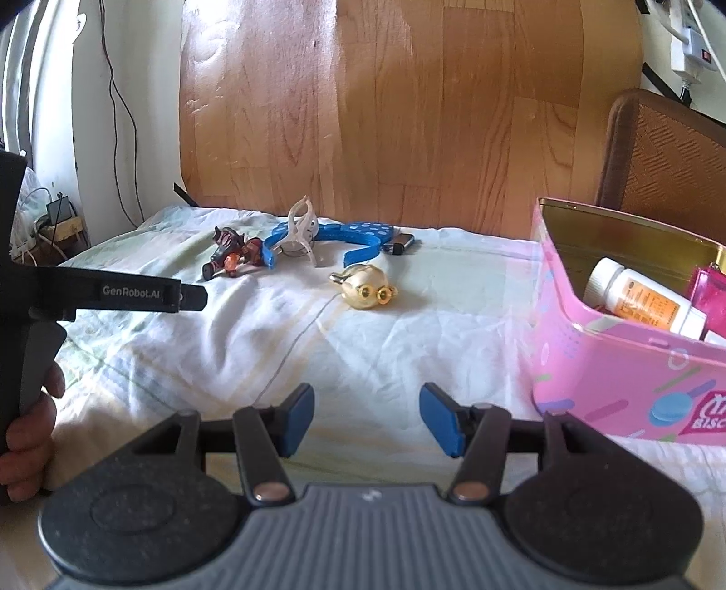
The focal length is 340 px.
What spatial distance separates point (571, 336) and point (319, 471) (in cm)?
13.1

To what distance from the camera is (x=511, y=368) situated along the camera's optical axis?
0.643 feet

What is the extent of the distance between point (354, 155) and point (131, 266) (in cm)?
34.9

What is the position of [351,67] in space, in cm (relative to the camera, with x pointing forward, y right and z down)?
(36.4, -2.6, -32.8)

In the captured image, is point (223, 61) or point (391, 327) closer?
point (391, 327)

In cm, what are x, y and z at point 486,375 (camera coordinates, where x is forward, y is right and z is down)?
(19.1, 6.9, 3.7)

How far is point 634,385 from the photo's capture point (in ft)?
0.414

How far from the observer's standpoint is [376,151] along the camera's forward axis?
42.6 centimetres

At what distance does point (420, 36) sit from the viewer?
31.6cm

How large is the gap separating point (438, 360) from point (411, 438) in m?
0.065

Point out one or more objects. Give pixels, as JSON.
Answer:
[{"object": "power strip", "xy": [689, 51]}]

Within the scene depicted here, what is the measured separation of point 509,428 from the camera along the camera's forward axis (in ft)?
0.277

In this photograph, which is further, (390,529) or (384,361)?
(384,361)

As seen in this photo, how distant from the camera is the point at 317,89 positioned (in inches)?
15.60

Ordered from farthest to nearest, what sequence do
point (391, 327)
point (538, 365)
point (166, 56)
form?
point (166, 56) > point (391, 327) > point (538, 365)

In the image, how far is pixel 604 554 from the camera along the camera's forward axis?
0.032 meters

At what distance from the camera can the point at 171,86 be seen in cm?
47.0

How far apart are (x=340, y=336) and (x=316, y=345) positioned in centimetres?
1.9
